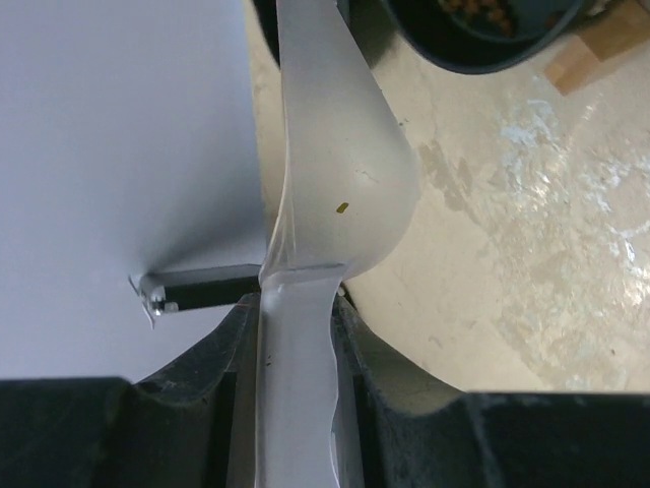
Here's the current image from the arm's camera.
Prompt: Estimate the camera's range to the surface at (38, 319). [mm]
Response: 664 mm.

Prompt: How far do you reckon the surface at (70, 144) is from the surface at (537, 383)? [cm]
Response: 54.8 cm.

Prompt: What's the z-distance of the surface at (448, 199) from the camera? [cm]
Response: 35.3 cm.

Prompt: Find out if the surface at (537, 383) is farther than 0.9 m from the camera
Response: No.

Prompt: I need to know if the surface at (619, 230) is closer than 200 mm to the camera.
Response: No.

